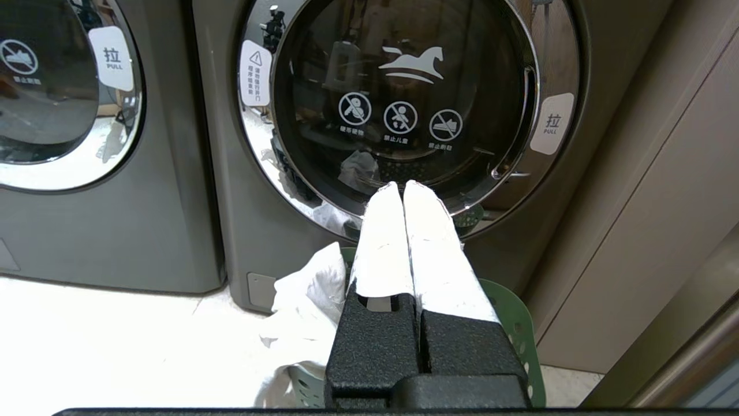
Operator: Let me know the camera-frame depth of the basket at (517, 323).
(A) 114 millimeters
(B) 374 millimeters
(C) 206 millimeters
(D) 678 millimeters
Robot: D
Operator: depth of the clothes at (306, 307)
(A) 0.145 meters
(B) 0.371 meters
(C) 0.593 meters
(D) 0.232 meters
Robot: C
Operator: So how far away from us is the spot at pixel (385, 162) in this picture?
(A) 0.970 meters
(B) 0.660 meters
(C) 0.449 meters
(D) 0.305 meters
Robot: B
